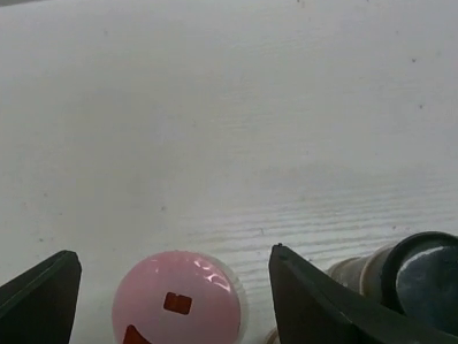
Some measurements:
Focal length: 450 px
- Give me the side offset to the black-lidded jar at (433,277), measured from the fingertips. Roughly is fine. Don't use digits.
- right nine centimetres
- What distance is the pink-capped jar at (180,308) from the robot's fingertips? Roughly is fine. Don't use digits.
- two centimetres
